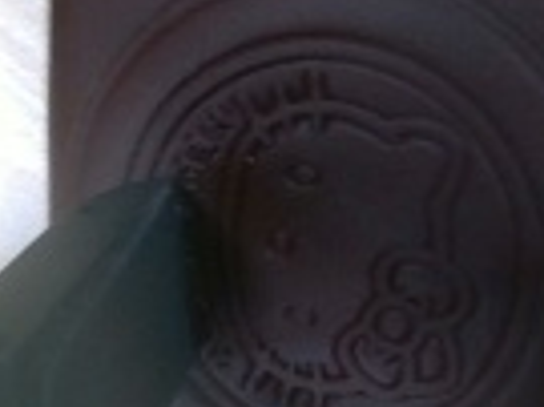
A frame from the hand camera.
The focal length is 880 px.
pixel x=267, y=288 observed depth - 4.0 inches
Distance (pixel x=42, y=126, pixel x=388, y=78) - 2.6 inches
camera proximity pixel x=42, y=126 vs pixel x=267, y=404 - Pixel x=267, y=404
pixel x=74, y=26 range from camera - 4.1 inches
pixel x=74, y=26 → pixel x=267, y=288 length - 1.5 inches
